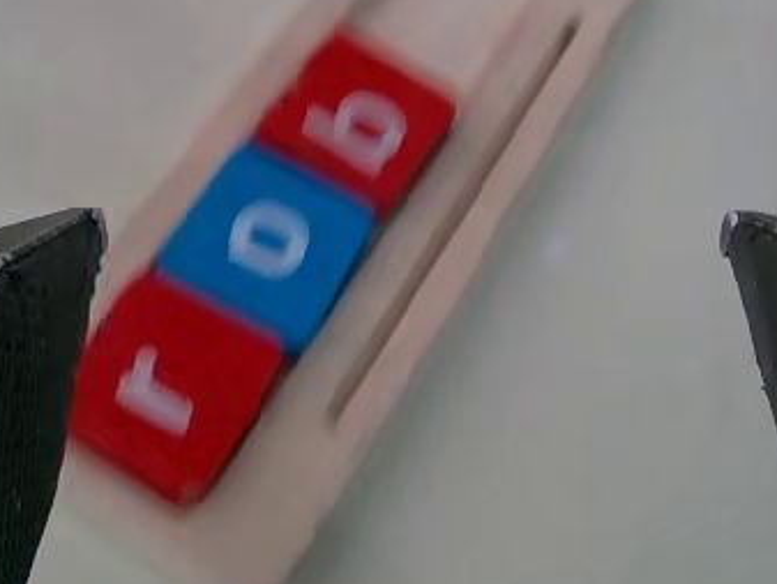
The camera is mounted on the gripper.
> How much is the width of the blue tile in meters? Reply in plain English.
It's about 0.030 meters across.
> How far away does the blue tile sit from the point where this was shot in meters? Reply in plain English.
0.164 meters from the camera.
